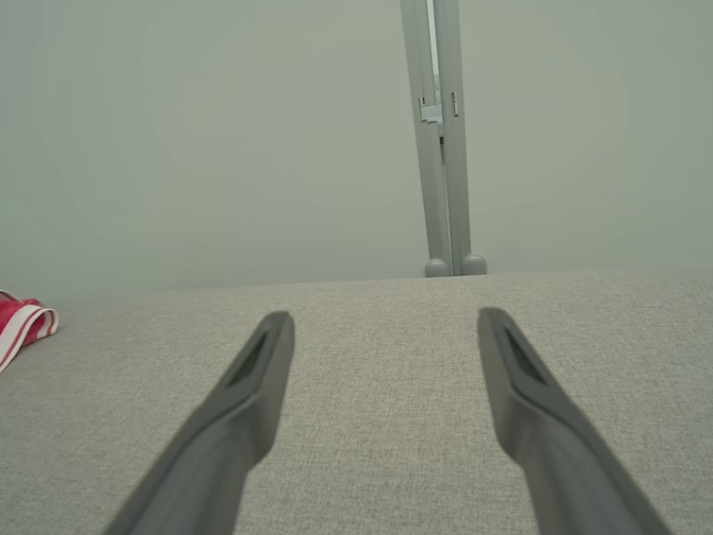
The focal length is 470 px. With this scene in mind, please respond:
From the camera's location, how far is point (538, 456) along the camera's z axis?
75 millimetres

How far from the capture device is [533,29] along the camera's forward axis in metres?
0.566

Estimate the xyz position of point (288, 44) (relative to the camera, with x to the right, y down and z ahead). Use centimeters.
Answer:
(-9.2, -30.1, 64.1)

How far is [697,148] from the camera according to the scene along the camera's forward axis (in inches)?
22.81

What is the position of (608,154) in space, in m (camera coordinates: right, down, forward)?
(0.335, -0.150, 0.610)

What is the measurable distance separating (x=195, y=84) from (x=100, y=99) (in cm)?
16.2

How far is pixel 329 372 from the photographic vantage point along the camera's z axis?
0.331m

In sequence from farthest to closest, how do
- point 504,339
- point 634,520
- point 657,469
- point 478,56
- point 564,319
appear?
point 478,56 > point 564,319 > point 657,469 > point 504,339 > point 634,520

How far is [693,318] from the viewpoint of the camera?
0.326m

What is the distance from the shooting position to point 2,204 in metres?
0.845

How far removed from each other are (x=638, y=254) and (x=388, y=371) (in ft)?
1.727

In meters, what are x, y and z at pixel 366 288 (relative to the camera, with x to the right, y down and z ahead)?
(0.010, 0.021, 0.448)

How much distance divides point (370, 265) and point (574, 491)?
2.331 ft

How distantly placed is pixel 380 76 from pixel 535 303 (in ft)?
1.347

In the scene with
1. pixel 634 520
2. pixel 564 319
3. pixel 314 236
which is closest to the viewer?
pixel 634 520

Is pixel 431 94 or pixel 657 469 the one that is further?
pixel 431 94

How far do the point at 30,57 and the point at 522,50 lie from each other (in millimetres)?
712

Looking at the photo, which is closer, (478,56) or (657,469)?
(657,469)

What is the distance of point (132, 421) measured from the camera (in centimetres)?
32.3

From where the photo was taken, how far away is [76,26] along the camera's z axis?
2.216 ft

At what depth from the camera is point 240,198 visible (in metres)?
0.761

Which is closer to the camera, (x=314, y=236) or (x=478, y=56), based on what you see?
(x=478, y=56)

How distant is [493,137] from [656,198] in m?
0.236
